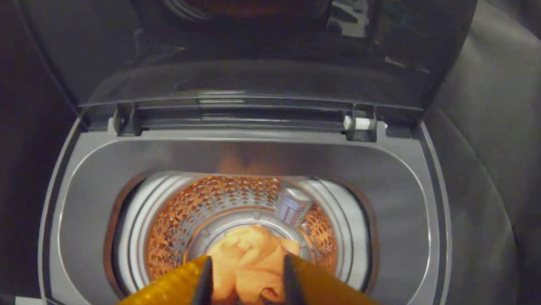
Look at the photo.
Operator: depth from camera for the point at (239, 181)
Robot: 0.233 meters.
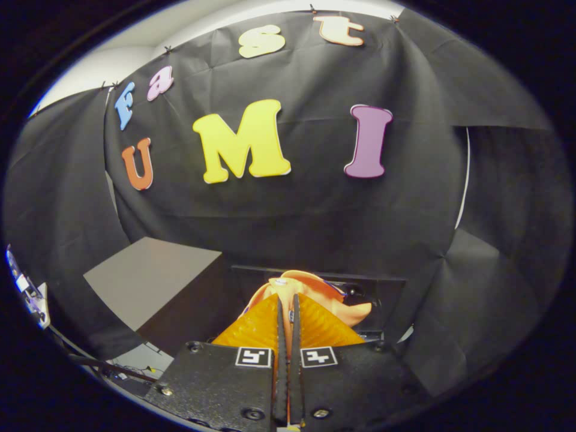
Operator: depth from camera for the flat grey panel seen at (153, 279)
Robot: 0.341 meters.
